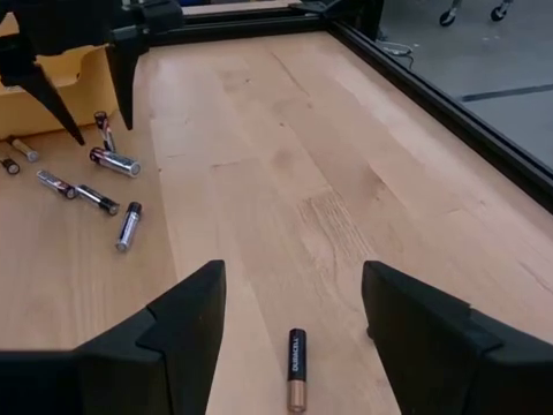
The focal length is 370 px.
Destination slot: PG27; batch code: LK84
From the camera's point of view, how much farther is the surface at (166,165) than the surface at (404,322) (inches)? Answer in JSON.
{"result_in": 10.4}
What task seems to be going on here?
Picking up batteries
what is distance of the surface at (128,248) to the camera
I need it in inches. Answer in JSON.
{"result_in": 10.6}
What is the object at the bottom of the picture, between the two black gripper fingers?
It is a battery with a dark body and a copper-coloured end.
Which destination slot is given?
The destination slot is PG27.
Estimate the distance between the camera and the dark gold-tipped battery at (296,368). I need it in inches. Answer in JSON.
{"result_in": 8.1}
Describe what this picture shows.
A black gripper is over a light wooden table with batteries scattered on it, and a second gripper and a yellow container are at the upper left.
